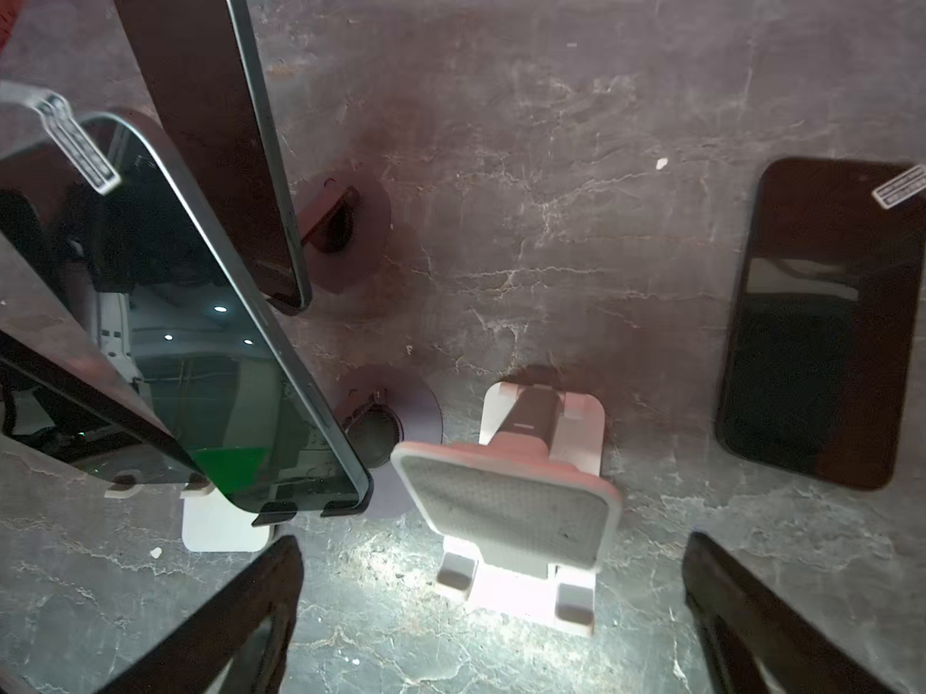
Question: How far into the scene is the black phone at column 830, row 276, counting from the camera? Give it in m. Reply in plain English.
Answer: The range from the camera to the black phone at column 830, row 276 is 0.192 m.

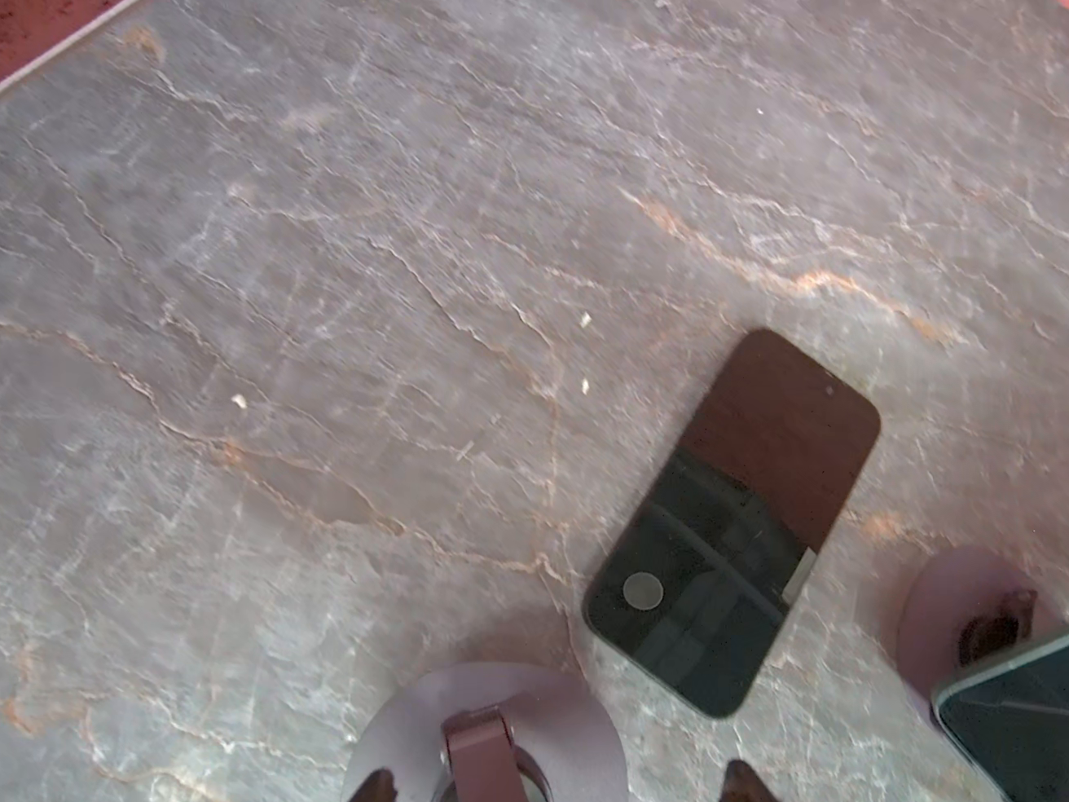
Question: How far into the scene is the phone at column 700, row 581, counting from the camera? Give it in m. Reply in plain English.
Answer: The range from the camera to the phone at column 700, row 581 is 0.217 m.

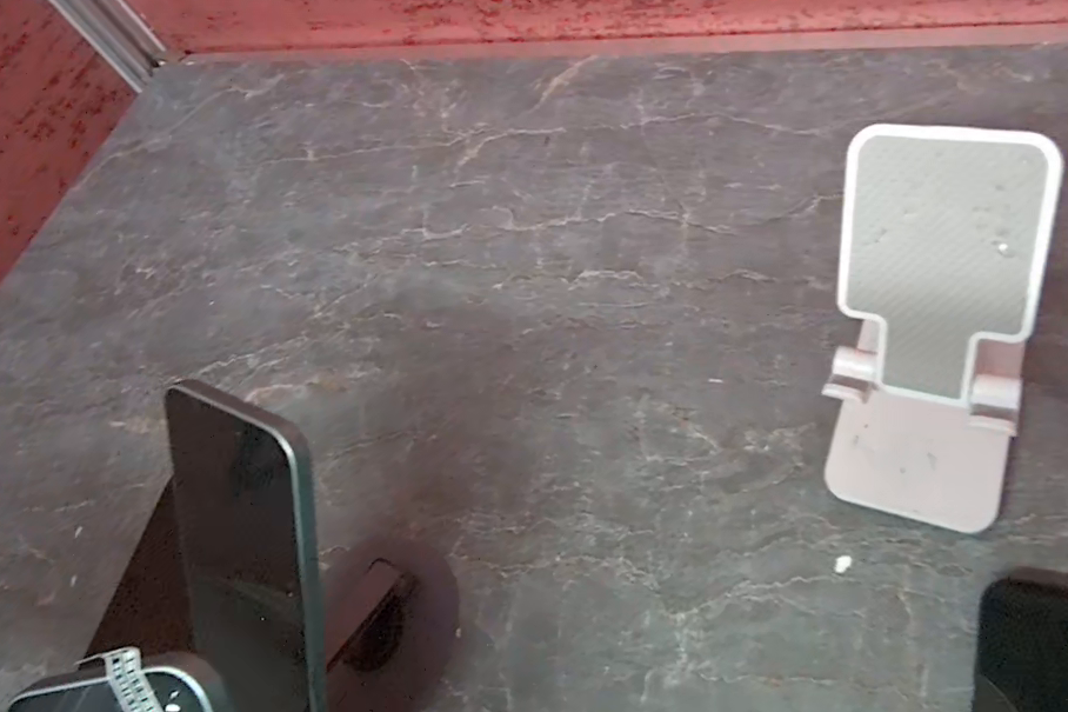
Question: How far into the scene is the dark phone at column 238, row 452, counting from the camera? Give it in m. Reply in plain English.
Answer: The range from the camera to the dark phone at column 238, row 452 is 0.276 m.

